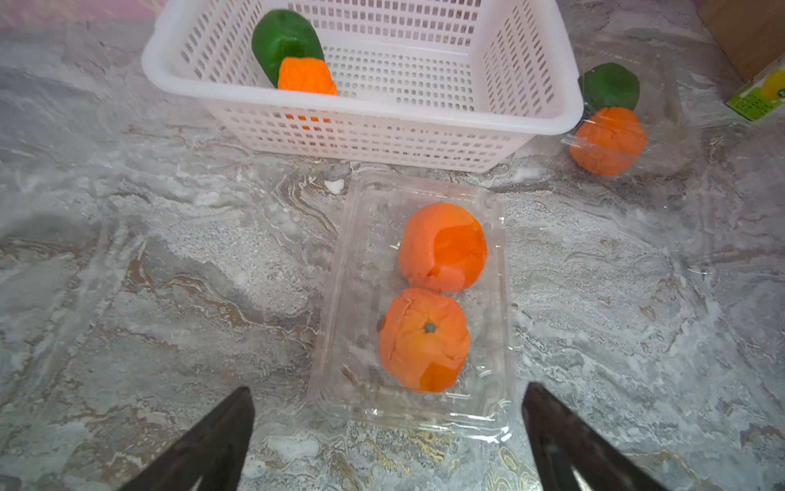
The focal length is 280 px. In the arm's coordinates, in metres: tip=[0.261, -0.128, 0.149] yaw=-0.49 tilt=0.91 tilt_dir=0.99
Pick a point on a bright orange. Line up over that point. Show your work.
Bright orange: at (423, 334)
Where the gripper would land: (369, 385)
Offset right in the image ≈ 0.032 m
Offset up in the image ≈ 0.031 m
Image right, in the arm's axes = (cos(yaw), sin(yaw)) = (cos(-0.49), sin(-0.49)) = (0.882, -0.471)
Image up, in the arm's axes = (-sin(yaw), cos(yaw)) = (0.471, 0.882)
Move = offset right * image right + offset up * image up = 0.032 * (0.882, -0.471) + 0.031 * (0.471, 0.882) = (0.043, 0.012) m
New position = tip + move = (0.261, -0.128) + (0.043, 0.012) = (0.304, -0.116) m
Distance to move = sqrt(0.043^2 + 0.012^2) = 0.045 m
Lined up before the move (within 0.02 m)? 0.045 >= 0.02, so no
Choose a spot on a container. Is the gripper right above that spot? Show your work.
Container: at (353, 389)
Where the gripper would land: (369, 385)
Offset right in the image ≈ -0.013 m
Offset up in the image ≈ -0.003 m
Image right, in the arm's axes = (cos(yaw), sin(yaw)) = (cos(-0.49), sin(-0.49)) = (0.882, -0.471)
Image up, in the arm's axes = (-sin(yaw), cos(yaw)) = (0.471, 0.882)
Move = offset right * image right + offset up * image up = -0.013 * (0.882, -0.471) + (-0.003) * (0.471, 0.882) = (-0.013, 0.003) m
New position = tip + move = (0.261, -0.128) + (-0.013, 0.003) = (0.248, -0.125) m
Distance to move = sqrt((-0.013)^2 + 0.003^2) = 0.013 m
Lined up (within 0.02 m)? 0.013 < 0.02, so yes
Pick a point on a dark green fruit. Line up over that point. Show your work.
Dark green fruit: at (609, 82)
Where the gripper would land: (369, 385)
Offset right in the image ≈ 0.265 m
Offset up in the image ≈ 0.296 m
Image right, in the arm's axes = (cos(yaw), sin(yaw)) = (cos(-0.49), sin(-0.49)) = (0.882, -0.471)
Image up, in the arm's axes = (-sin(yaw), cos(yaw)) = (0.471, 0.882)
Move = offset right * image right + offset up * image up = 0.265 * (0.882, -0.471) + 0.296 * (0.471, 0.882) = (0.373, 0.136) m
New position = tip + move = (0.261, -0.128) + (0.373, 0.136) = (0.634, 0.008) m
Distance to move = sqrt(0.373^2 + 0.136^2) = 0.397 m
Lined up before the move (within 0.02 m)? 0.397 >= 0.02, so no
